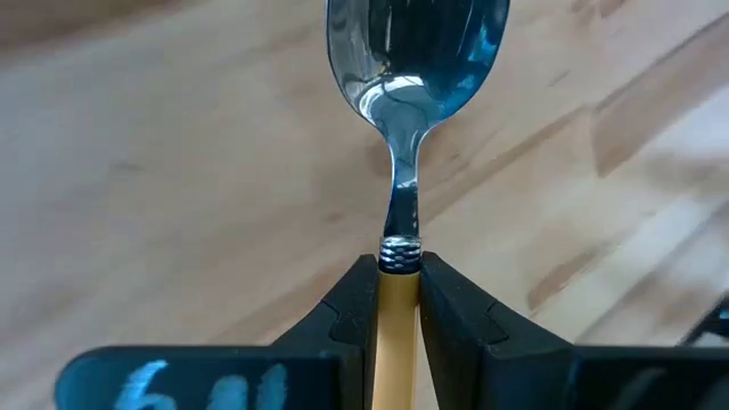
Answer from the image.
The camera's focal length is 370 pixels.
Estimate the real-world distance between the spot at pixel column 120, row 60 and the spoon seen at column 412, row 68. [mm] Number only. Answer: 75
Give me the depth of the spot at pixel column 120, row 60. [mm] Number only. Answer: 93
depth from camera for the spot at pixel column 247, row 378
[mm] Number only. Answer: 36
